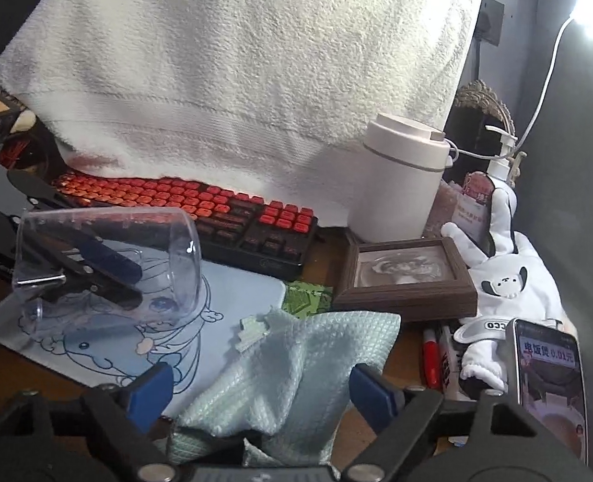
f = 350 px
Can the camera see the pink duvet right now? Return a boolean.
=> false
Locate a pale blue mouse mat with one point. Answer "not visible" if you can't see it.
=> [217, 301]
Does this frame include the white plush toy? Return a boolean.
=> true
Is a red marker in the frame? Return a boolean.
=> true
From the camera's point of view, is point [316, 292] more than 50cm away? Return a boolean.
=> false
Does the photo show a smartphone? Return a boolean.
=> true
